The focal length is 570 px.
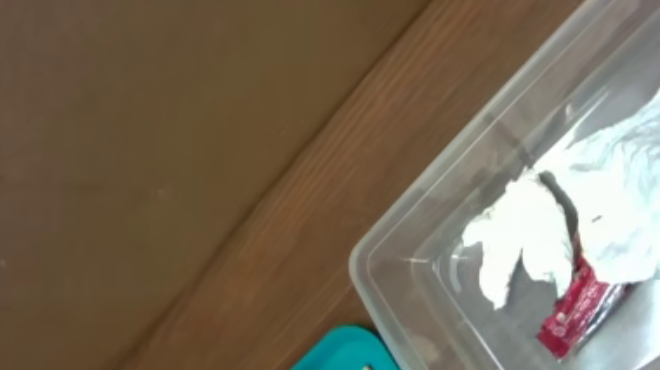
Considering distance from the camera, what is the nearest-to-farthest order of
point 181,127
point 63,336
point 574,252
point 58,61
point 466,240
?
1. point 574,252
2. point 58,61
3. point 466,240
4. point 181,127
5. point 63,336

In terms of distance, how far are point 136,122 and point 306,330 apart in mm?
259

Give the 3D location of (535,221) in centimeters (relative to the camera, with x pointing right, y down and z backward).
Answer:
(15.0, 2.7, -39.9)

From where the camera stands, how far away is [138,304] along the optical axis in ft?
2.261

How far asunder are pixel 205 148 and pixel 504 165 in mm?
275

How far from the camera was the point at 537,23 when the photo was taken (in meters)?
0.455

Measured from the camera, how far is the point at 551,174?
1.356ft

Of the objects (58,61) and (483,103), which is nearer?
(58,61)

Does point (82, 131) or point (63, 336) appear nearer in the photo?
point (82, 131)

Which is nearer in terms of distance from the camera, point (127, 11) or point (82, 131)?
point (127, 11)

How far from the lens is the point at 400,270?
46.0 cm

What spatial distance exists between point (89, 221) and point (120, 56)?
0.604ft

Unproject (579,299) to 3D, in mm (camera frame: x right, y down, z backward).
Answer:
(167, 77, -364)

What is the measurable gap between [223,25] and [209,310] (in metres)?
0.360

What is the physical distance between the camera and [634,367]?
37.0 cm

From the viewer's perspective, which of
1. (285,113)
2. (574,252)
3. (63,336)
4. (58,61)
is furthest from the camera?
(63,336)

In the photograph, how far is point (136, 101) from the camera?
464 mm

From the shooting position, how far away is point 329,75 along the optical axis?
54.8cm

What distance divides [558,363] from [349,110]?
0.307m

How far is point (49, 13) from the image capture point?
1.238 ft

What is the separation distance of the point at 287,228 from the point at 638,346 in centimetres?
35.7

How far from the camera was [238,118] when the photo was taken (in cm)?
53.3

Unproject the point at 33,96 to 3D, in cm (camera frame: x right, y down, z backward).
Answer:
(-21.0, -6.3, -41.6)
